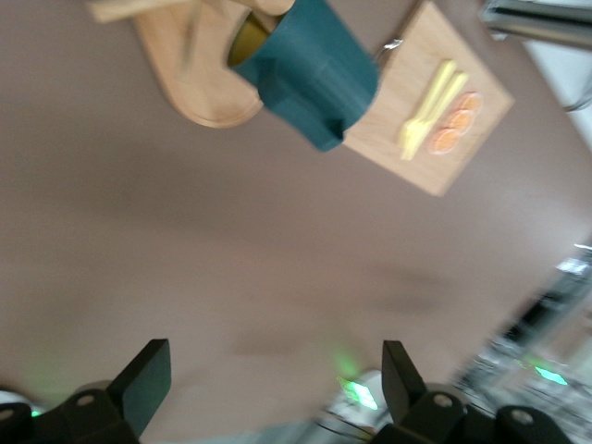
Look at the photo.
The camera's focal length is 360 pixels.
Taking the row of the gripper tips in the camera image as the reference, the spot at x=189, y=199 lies above it.
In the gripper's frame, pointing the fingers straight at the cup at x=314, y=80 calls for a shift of 2.1 cm to the right and 15.4 cm up.
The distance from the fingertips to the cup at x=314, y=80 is 18.1 cm.
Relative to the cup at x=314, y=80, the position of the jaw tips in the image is lower.
